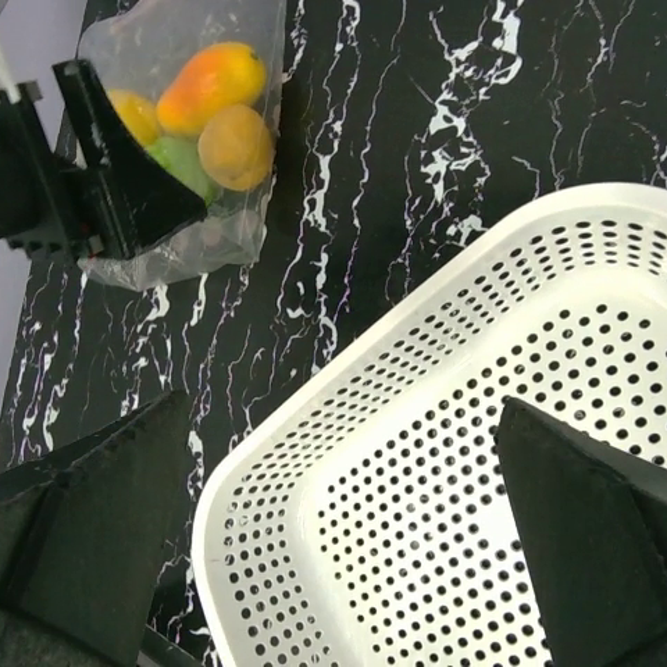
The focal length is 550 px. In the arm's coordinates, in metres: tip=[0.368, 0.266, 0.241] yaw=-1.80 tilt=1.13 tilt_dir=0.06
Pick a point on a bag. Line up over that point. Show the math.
Bag: at (188, 68)
Spot straight below the gripper: (529, 423)
Gap right in the picture ≈ -0.244 m
Gap up in the picture ≈ 0.303 m
Picture right, in the arm's axes = (cos(yaw), sin(yaw)) = (cos(-1.80), sin(-1.80)) = (-0.227, -0.974)
Picture up, in the arm's axes = (-sin(yaw), cos(yaw)) = (0.974, -0.227)
Move = gap right × picture right + gap up × picture up = -0.244 × (-0.227, -0.974) + 0.303 × (0.974, -0.227) = (0.351, 0.169) m
Goal = tip + move = (0.368, 0.266) + (0.351, 0.169) = (0.719, 0.435) m
Distance to move = √(0.351² + 0.169²) = 0.390 m
Lined up before the move (within 0.02 m)? 0.390 ≥ 0.02, so no
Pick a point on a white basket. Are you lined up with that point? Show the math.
White basket: at (355, 535)
Spot straight below the gripper: (529, 423)
Gap right in the picture ≈ -0.125 m
Gap up in the picture ≈ -0.075 m
Picture right, in the arm's axes = (cos(yaw), sin(yaw)) = (cos(-1.80), sin(-1.80)) = (-0.227, -0.974)
Picture up, in the arm's axes = (-sin(yaw), cos(yaw)) = (0.974, -0.227)
Move = gap right × picture right + gap up × picture up = -0.125 × (-0.227, -0.974) + (-0.075) × (0.974, -0.227) = (-0.045, 0.139) m
Goal = tip + move = (0.368, 0.266) + (-0.045, 0.139) = (0.323, 0.405) m
Distance to move = √((-0.045)² + 0.139²) = 0.146 m
Lined up (within 0.02 m)? 0.146 ≥ 0.02, so no
